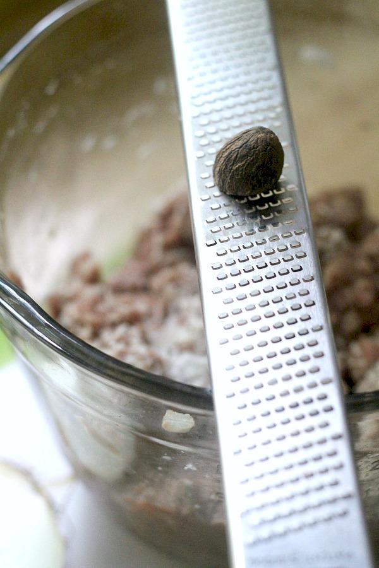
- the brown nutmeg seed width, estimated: 18 mm
